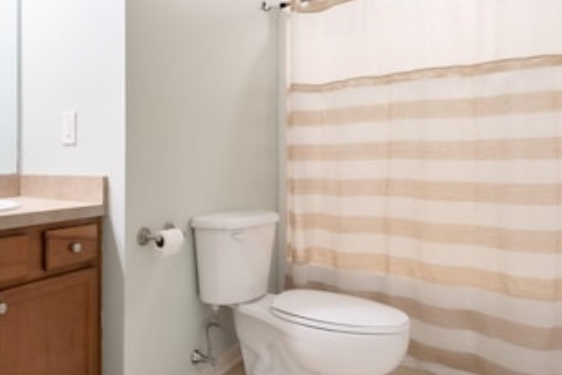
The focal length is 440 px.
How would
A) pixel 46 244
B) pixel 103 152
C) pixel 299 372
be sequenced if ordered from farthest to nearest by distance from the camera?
1. pixel 299 372
2. pixel 103 152
3. pixel 46 244

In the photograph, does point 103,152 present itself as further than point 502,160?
No

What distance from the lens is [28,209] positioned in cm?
118

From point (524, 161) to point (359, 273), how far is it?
80 centimetres

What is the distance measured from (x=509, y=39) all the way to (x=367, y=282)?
3.85ft

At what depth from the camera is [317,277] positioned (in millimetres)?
2369

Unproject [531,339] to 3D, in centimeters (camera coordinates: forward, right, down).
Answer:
(204, 90, 58)

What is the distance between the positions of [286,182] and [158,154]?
3.19 ft

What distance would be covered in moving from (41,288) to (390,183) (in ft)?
5.23

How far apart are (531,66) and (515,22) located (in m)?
0.18

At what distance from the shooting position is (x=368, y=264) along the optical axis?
7.43ft

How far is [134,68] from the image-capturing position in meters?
1.40

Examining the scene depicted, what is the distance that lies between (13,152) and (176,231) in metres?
0.75

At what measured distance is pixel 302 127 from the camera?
2327 mm

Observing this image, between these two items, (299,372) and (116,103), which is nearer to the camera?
(116,103)

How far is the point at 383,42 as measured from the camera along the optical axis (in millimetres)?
2193

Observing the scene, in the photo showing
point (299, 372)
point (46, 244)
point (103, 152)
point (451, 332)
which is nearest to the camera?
point (46, 244)

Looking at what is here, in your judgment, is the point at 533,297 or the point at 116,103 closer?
the point at 116,103

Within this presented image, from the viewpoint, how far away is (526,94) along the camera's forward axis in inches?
79.5

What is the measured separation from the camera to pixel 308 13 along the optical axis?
7.53 feet

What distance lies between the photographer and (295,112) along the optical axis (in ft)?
7.68

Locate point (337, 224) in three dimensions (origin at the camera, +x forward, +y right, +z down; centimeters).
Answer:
(230, 23, 17)

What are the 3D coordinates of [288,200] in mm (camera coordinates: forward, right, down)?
(2387, -2, 64)
